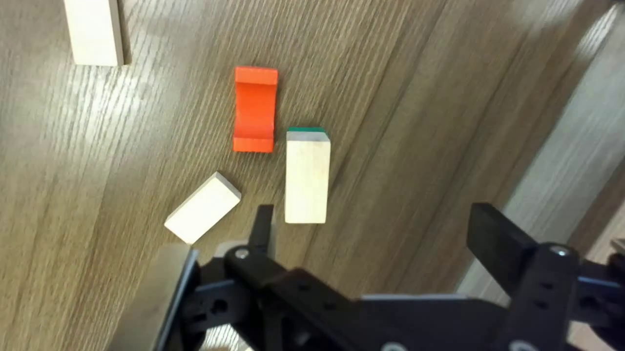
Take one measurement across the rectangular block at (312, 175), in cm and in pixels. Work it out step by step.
Physical span ~ 3.2 cm
Edges: (285, 175), (329, 176)
Apparent span = sqrt((329 - 285)**2 + (176 - 175)**2) = 44 px
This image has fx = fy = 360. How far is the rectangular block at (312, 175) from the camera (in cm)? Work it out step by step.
Depth = focal length * physical span / apparent span = 360 * 3.2 / 44 = 26.2 cm
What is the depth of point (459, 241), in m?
0.35
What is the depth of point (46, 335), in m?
0.33
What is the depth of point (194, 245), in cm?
32.0
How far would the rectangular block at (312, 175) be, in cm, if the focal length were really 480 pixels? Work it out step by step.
Depth = focal length * physical span / apparent span = 480 * 3.2 / 44 = 34.9 cm
